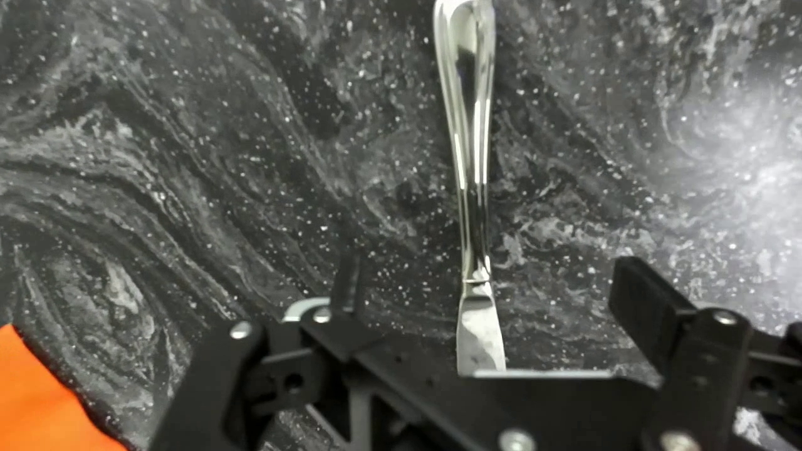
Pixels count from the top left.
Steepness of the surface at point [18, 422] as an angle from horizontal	1 degree
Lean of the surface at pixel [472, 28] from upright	68 degrees
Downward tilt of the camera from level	74 degrees
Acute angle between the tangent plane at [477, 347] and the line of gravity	86 degrees
